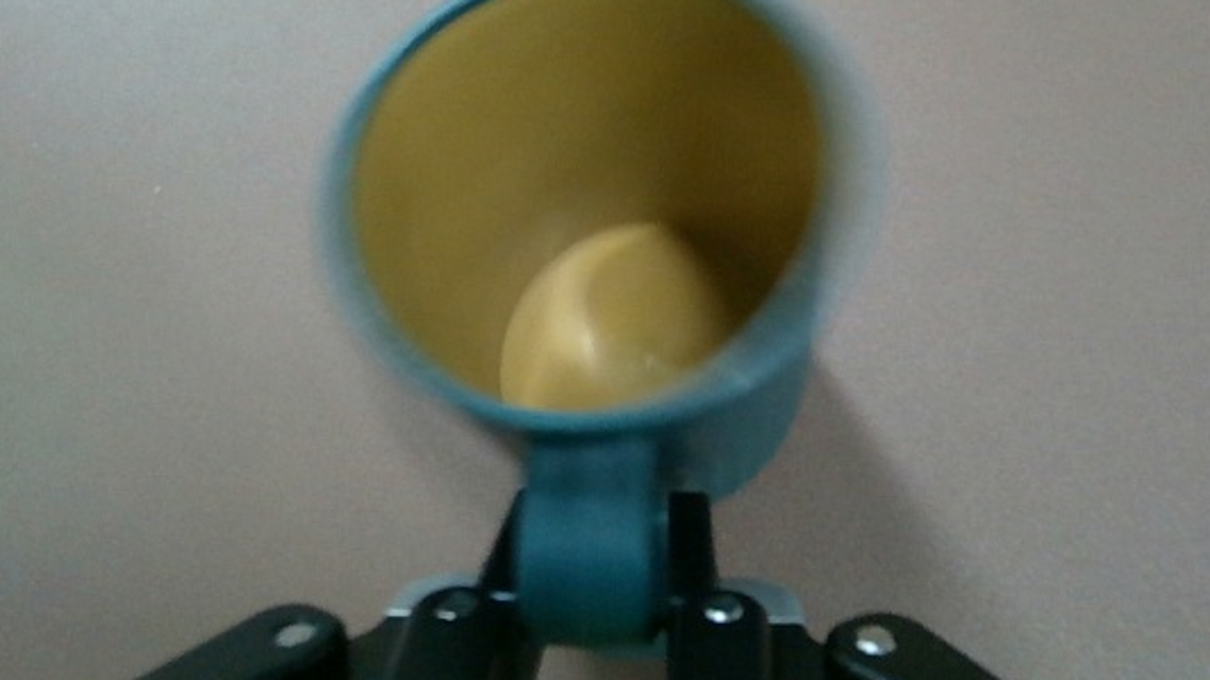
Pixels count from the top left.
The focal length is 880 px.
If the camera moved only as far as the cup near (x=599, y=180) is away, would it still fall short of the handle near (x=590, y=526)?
no
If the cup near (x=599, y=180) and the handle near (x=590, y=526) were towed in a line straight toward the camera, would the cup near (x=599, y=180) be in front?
no
